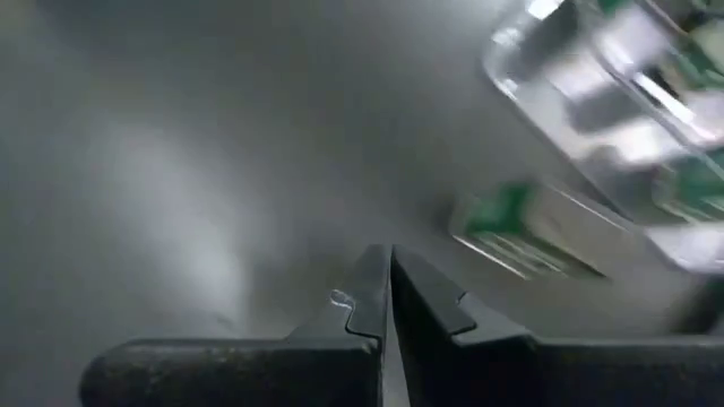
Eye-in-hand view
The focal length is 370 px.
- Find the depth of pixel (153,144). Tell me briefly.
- About 241 mm.
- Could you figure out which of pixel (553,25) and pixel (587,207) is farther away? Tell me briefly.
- The more distant is pixel (553,25).
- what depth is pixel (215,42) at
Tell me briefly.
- Pixel (215,42) sits about 255 mm away.
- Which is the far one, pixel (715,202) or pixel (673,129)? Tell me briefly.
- It's pixel (673,129).
